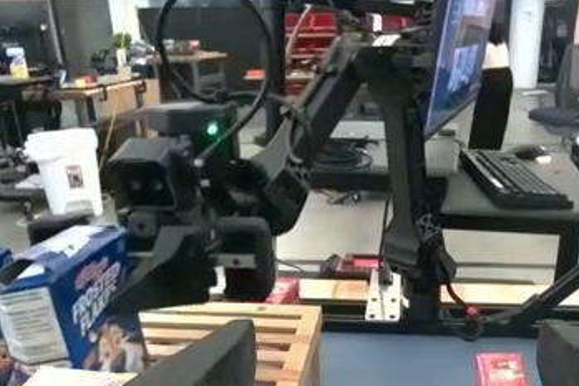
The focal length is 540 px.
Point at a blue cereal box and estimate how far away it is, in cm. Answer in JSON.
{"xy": [55, 287], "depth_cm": 26.9}
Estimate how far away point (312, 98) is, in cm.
55.5
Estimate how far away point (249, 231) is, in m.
0.378
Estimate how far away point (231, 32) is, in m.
5.452
